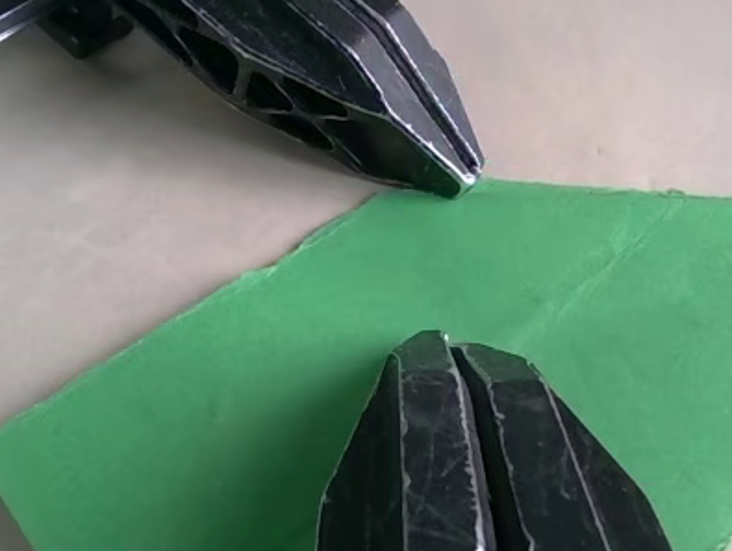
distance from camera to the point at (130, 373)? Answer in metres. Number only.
0.10
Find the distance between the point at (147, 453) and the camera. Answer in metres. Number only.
0.10
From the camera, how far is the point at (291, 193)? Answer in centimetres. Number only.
13
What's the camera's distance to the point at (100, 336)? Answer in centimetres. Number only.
11
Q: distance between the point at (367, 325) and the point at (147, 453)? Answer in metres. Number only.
0.04
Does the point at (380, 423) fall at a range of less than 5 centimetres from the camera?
no
